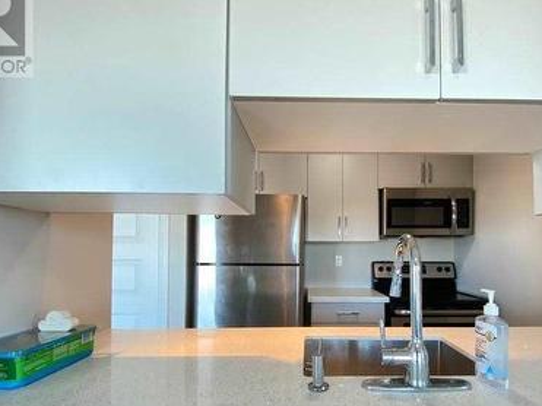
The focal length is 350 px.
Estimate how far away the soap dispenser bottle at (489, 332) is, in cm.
81.8
